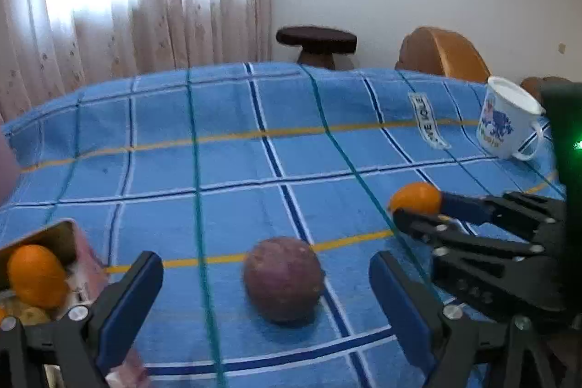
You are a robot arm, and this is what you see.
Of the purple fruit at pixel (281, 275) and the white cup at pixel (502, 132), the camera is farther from the white cup.
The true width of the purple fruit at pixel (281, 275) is 0.044 m.
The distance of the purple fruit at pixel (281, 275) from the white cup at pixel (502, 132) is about 0.376 m.
